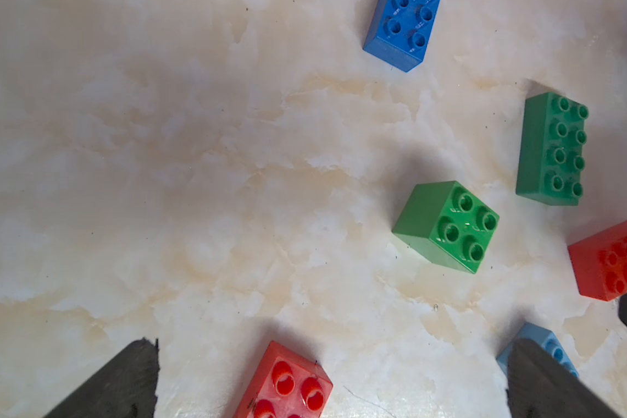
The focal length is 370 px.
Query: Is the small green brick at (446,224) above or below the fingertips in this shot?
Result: above
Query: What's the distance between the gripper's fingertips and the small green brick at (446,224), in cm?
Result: 10.1
